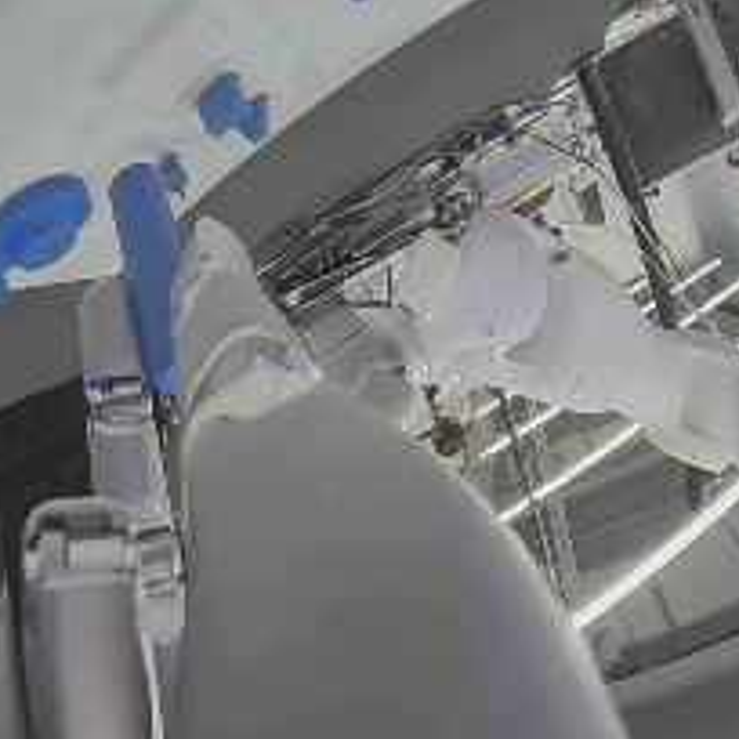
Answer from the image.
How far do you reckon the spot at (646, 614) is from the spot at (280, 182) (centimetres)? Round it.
Around 346cm, point to point.
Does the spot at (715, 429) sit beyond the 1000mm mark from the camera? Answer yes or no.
No
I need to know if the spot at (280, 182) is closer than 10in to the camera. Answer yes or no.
No
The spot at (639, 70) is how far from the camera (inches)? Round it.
Roughly 45in.
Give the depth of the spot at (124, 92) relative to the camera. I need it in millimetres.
That's 194mm.
